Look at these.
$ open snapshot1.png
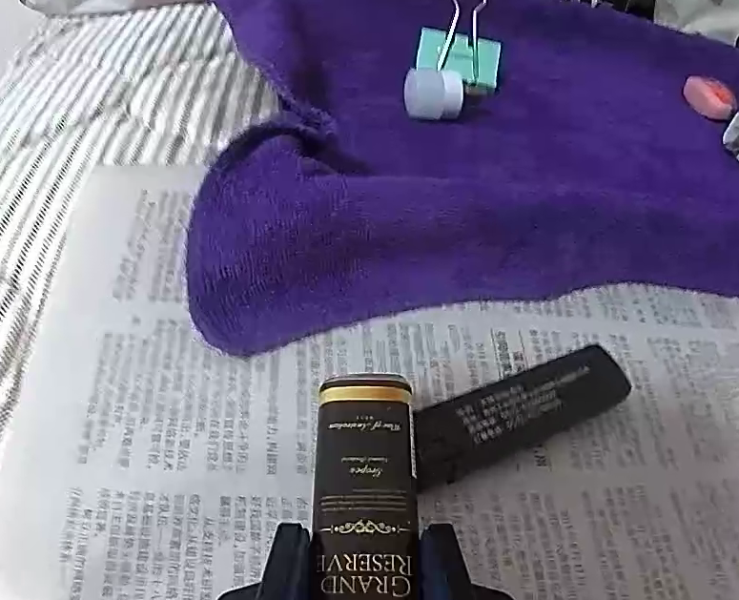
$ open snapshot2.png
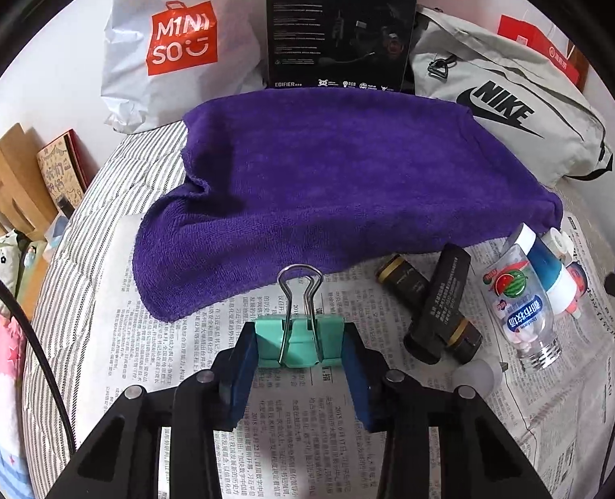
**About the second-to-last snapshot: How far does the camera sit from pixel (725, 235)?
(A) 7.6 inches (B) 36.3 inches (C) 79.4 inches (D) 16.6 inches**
(A)

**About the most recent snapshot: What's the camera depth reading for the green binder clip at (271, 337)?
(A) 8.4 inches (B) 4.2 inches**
(B)

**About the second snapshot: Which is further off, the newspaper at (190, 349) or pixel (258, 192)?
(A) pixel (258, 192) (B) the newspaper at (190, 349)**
(A)

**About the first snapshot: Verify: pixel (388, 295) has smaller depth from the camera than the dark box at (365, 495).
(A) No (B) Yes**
(A)

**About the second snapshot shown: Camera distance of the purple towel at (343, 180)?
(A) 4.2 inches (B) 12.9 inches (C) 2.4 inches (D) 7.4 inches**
(D)

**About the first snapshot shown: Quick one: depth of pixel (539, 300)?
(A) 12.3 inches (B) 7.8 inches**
(B)

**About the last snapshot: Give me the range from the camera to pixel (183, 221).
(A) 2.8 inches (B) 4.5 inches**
(B)

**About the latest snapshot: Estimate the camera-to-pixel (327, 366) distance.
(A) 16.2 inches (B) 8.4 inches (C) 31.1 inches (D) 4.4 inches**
(D)

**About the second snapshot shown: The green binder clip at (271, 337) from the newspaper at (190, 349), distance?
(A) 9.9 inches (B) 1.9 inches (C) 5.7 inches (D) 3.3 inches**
(B)

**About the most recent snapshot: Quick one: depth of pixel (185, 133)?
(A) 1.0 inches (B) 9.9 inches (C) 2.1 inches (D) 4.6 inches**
(B)

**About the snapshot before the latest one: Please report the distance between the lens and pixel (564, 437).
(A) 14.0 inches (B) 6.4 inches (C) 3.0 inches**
(B)

